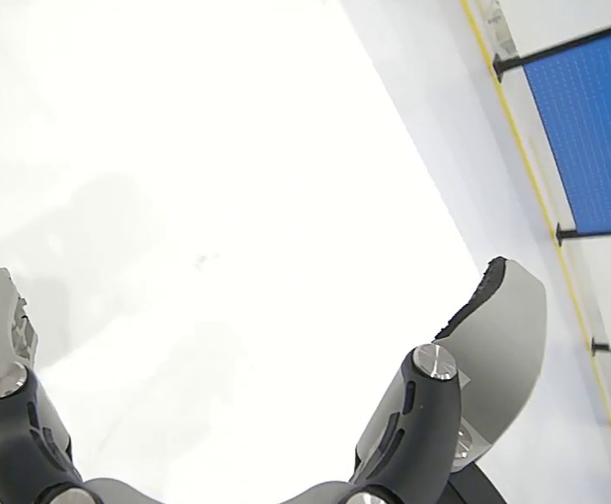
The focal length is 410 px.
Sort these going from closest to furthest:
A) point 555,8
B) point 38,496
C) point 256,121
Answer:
point 38,496
point 256,121
point 555,8

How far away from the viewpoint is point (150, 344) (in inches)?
7.21

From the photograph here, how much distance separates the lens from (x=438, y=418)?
0.08m

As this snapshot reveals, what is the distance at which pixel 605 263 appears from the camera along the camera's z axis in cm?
342.9

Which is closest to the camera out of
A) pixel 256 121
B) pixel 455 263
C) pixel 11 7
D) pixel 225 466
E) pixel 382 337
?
pixel 11 7

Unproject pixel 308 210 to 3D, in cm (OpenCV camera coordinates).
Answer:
(-0.4, -2.3, 26.8)

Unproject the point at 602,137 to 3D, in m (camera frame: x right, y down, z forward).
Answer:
(1.830, -0.698, 2.783)

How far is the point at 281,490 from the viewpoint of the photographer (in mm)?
237

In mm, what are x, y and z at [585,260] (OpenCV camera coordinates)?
(2146, 90, 3504)

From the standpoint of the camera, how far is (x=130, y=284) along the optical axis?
0.18m

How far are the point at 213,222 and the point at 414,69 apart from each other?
1.92 m

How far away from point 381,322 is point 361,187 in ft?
0.33

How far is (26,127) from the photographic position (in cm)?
15.0

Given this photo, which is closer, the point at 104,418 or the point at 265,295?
the point at 104,418

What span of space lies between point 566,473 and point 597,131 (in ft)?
7.68

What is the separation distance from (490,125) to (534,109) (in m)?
0.60

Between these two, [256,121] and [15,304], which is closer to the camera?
[15,304]

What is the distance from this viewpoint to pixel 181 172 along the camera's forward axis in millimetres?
202

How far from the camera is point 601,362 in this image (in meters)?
4.08

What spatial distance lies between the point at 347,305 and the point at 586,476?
14.029ft

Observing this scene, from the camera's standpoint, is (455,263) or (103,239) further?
(455,263)

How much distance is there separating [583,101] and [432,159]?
1435 mm

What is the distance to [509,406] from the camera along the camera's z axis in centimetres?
9.2
